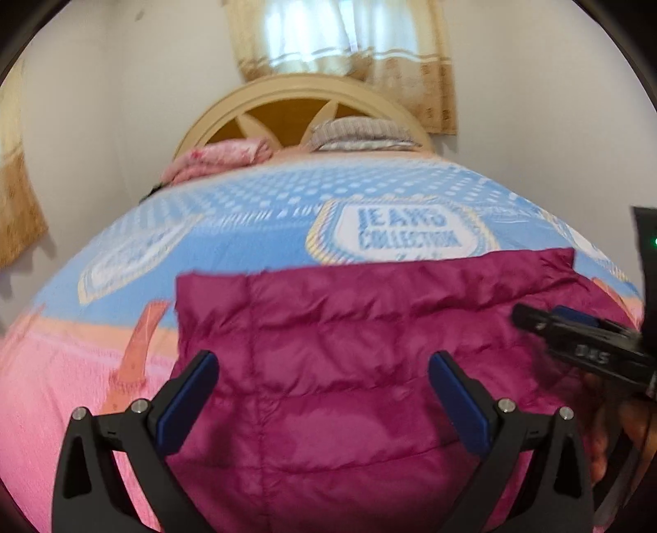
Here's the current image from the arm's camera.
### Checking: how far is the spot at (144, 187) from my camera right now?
around 1659 millimetres

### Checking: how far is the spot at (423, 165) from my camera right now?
around 890 millimetres

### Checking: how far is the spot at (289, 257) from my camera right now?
around 382 millimetres

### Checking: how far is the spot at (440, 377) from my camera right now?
around 93 millimetres

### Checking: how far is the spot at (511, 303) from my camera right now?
around 208 millimetres

